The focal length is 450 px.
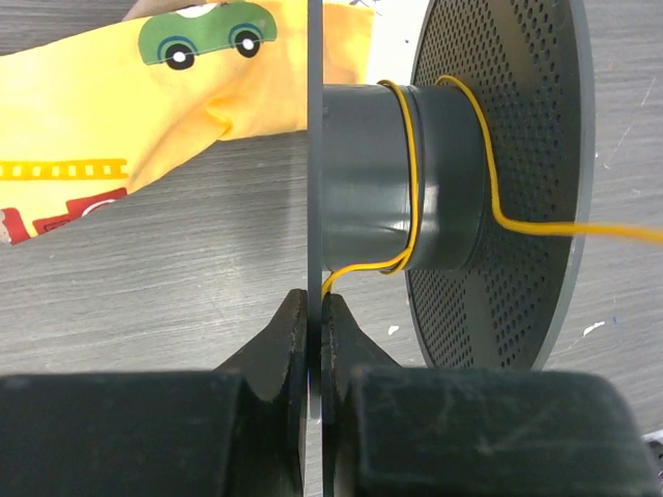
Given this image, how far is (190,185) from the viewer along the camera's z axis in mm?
326

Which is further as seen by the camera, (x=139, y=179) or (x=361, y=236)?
(x=139, y=179)

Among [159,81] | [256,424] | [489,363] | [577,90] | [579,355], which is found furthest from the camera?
[579,355]

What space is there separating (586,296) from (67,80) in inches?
19.38

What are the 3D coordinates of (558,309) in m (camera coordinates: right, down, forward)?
(0.060, 0.016, 0.120)

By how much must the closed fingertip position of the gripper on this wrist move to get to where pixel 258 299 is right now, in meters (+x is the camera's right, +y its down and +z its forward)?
(-0.052, 0.022, 0.209)

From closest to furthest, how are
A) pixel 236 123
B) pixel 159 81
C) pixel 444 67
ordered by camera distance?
pixel 444 67, pixel 159 81, pixel 236 123

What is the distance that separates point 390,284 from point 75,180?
0.827 ft

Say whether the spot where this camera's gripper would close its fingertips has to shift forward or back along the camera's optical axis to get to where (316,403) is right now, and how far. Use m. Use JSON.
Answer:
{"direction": "back", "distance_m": 0.024}

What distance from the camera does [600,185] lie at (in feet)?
1.45

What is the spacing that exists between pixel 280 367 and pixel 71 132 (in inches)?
10.19

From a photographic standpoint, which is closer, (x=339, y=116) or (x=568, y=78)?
(x=568, y=78)

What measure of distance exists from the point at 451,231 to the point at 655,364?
0.50 meters

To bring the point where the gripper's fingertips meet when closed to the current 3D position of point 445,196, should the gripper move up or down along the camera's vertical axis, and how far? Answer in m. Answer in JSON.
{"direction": "up", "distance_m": 0.038}

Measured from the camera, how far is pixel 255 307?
358 millimetres

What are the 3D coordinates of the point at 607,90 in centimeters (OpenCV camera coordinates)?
(25.8, -14.8, 42.3)

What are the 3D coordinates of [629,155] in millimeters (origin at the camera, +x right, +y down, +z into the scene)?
(293, -91, 446)

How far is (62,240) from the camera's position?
306 millimetres

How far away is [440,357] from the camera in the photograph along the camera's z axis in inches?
7.58

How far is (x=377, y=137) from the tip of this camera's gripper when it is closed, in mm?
64

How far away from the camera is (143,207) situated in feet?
1.05

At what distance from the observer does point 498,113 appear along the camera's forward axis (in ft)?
0.49

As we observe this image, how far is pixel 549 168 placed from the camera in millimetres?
122

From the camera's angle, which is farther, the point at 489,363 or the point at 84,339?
the point at 84,339

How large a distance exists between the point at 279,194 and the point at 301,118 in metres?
0.06

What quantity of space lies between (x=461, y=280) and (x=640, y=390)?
0.48 m

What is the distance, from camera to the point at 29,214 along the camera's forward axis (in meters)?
0.27
